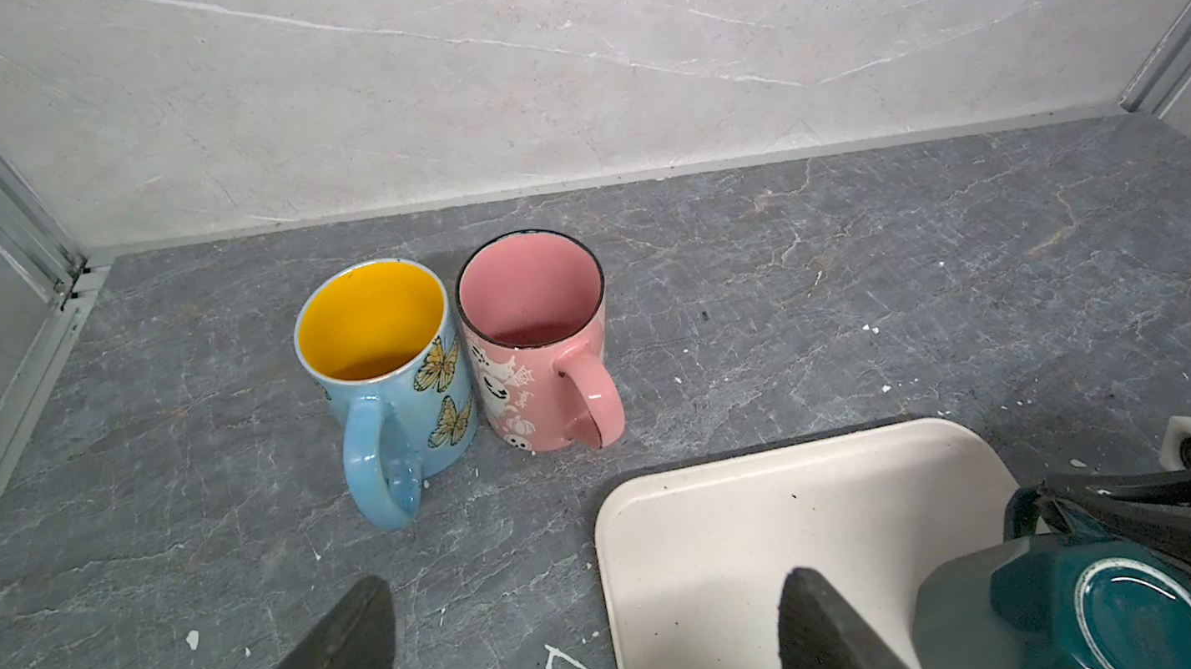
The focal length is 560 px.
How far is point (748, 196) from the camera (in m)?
0.557
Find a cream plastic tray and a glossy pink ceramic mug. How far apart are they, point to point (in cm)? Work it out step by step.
Cream plastic tray: at (874, 503), depth ≈ 35.9 cm
Glossy pink ceramic mug: at (529, 294), depth ≈ 37.9 cm
Difference in the image plane ≈ 25.5 cm
Depth difference = 37.9 - 35.9 = 2.0 cm
Straight-line distance = sqrt(difference in the image plane^2 + depth difference^2) = sqrt(25.5^2 + 2.0^2) = 25.6 cm
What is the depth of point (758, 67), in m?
0.555
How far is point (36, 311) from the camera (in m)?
0.516
